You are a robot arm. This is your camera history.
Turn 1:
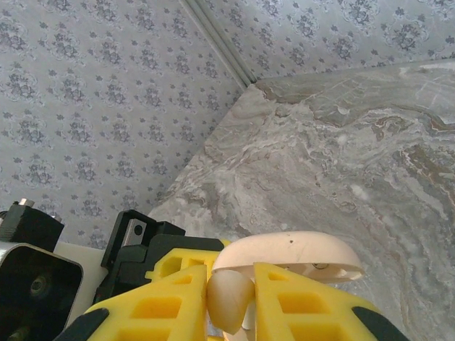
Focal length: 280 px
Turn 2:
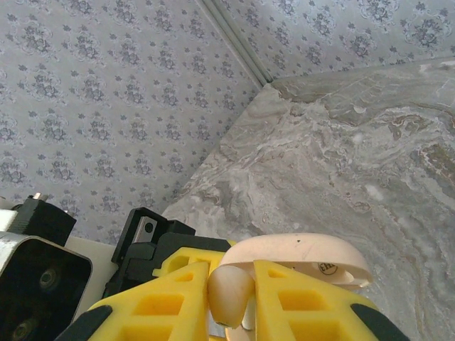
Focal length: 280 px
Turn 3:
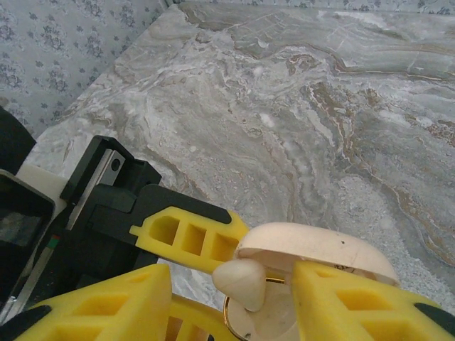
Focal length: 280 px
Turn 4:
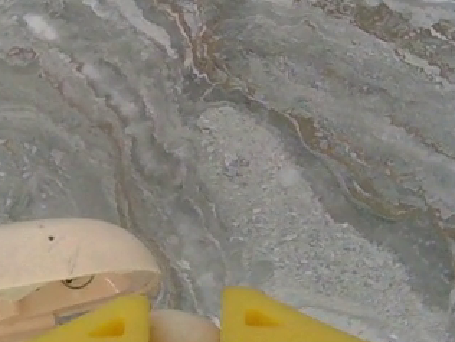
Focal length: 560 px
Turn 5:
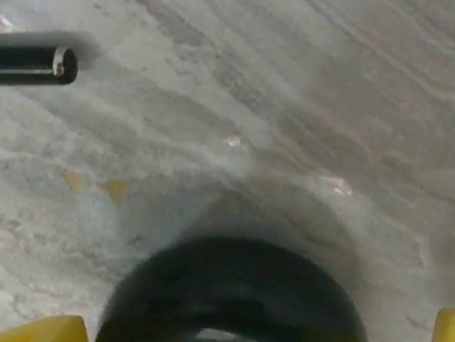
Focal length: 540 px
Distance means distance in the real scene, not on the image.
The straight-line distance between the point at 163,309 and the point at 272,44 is 4.4 cm.
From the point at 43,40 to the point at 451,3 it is 6.1 cm.
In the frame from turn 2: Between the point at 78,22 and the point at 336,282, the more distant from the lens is the point at 78,22.
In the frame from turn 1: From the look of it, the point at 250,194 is 50.6 cm from the camera.
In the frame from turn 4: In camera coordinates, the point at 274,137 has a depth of 33.3 cm.
